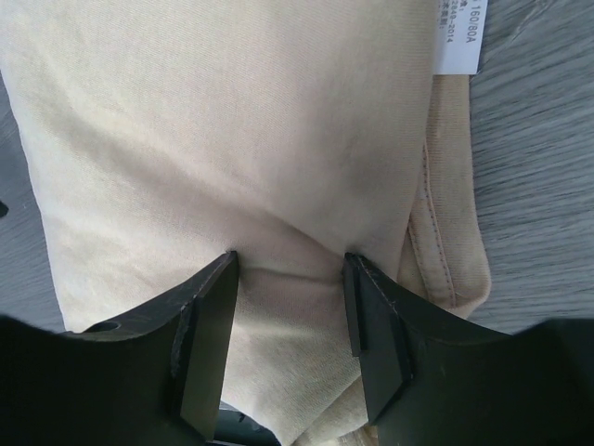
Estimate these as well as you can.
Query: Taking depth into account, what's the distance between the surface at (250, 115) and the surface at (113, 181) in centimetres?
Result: 7.4 centimetres.
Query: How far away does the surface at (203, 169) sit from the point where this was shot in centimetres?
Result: 15.0 centimetres.
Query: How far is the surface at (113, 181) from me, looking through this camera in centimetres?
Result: 16.3 centimetres.
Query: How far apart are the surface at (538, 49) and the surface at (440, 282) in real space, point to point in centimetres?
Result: 7.9 centimetres.
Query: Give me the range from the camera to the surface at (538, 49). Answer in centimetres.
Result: 10.6 centimetres.
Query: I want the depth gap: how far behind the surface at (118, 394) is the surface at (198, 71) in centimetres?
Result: 8.1 centimetres.
